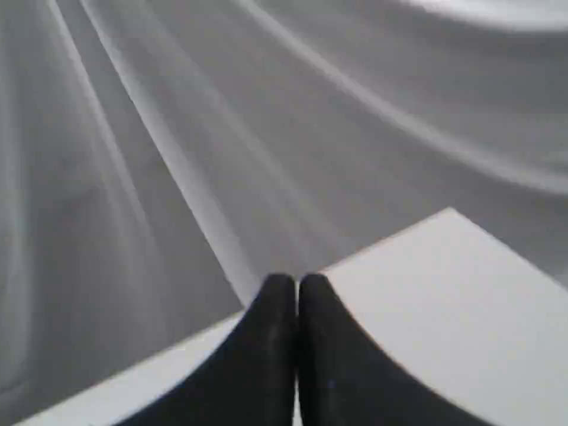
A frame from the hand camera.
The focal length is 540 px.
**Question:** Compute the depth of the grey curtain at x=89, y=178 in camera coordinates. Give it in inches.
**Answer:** Somewhere near 50.6 in.

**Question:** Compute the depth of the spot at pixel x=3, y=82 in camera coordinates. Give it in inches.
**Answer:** Somewhere near 46.4 in.

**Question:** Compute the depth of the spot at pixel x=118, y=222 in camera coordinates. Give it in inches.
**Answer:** Somewhere near 52.4 in.

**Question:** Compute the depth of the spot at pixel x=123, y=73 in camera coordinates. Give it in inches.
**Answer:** Somewhere near 47.7 in.

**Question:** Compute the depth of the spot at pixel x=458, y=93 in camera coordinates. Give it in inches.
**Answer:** Somewhere near 54.9 in.

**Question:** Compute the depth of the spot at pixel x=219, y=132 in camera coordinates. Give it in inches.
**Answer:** Somewhere near 51.0 in.

